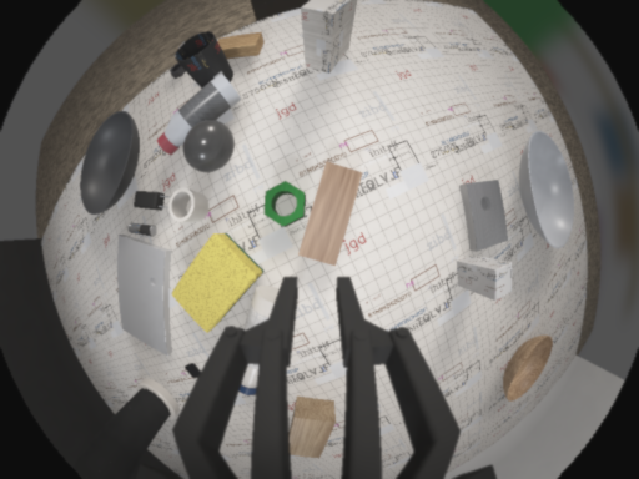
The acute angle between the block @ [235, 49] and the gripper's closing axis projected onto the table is 6 degrees.
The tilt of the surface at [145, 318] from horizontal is 0 degrees.
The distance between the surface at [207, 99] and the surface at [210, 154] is 7.5 centimetres.
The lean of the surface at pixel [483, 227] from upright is 90 degrees.
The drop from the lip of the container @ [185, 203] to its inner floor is 2.9 centimetres.
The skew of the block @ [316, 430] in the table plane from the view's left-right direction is 79 degrees.
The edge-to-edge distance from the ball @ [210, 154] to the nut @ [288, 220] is 5.4 centimetres.
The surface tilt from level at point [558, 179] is 53 degrees.
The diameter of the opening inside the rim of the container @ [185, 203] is 2.8 centimetres.
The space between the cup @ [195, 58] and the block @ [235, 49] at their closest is 1.7 centimetres.
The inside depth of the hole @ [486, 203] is 0.7 centimetres.
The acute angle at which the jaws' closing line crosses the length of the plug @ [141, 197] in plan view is 8 degrees.
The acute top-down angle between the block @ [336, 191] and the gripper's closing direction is 74 degrees.
